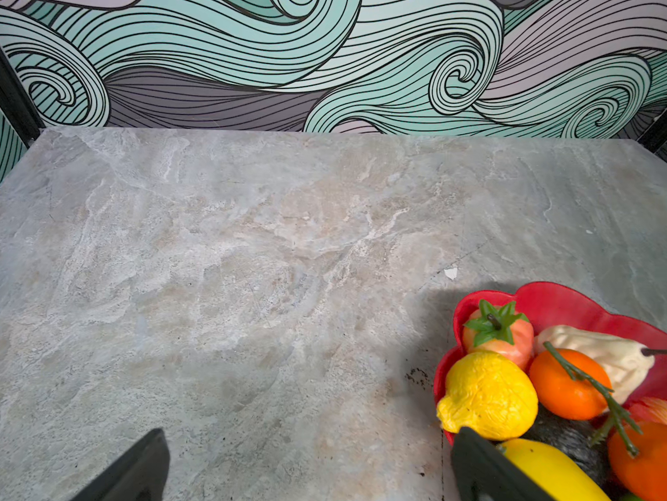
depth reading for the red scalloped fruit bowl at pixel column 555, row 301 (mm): 290
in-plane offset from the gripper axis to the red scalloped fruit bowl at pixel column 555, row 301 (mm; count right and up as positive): [+240, -71]
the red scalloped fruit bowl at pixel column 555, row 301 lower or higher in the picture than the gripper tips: higher
